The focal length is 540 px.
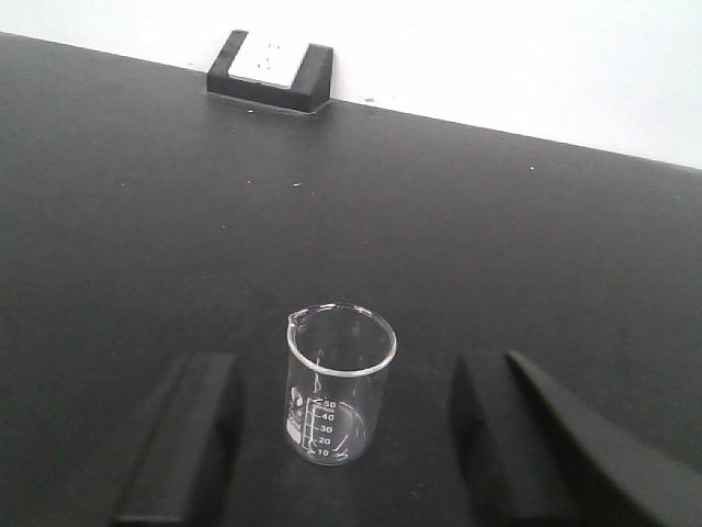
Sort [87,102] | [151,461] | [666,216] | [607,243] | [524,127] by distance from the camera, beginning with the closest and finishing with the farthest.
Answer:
[151,461], [607,243], [666,216], [87,102], [524,127]

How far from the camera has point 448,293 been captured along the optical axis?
0.393 m

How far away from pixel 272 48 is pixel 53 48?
1.175 feet

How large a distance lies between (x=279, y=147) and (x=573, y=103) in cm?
38.9

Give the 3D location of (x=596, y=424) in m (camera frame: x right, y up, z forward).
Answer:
(0.038, -0.027, 0.084)

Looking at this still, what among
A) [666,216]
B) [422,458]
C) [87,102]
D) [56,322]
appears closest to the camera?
[422,458]

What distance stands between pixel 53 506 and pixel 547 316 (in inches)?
14.19

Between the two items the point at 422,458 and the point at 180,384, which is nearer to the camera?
the point at 180,384

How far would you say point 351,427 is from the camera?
0.252 metres

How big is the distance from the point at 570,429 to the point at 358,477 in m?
0.190

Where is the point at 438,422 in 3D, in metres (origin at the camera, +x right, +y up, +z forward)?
(0.047, -0.093, 0.287)

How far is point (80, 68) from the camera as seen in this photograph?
0.755 metres

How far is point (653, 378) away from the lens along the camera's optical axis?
13.33 inches

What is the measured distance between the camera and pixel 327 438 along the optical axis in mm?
251

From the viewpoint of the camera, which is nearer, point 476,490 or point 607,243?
point 476,490

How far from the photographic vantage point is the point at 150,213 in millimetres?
442

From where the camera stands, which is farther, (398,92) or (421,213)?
(398,92)

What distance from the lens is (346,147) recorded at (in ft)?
2.045

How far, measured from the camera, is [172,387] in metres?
0.100

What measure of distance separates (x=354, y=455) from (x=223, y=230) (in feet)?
0.761

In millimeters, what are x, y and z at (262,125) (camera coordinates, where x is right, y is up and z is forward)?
(-104, 144, 649)

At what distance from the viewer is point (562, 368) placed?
337 mm

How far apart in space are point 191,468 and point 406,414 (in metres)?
0.223
